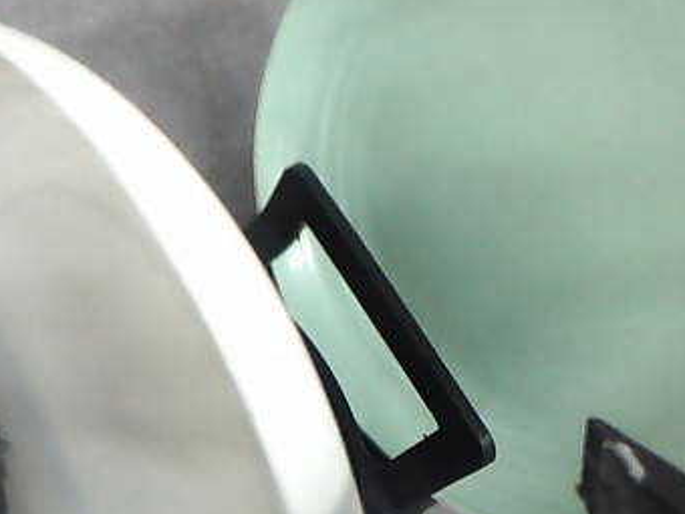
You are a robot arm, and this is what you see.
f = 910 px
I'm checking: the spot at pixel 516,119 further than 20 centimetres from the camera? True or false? True
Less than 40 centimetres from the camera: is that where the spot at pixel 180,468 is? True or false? True
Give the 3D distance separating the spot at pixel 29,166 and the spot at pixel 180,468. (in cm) 7.3 centimetres
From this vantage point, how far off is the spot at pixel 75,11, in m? 0.374 metres
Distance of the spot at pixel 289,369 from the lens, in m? 0.132 metres
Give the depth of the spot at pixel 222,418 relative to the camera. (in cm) 17.8 centimetres
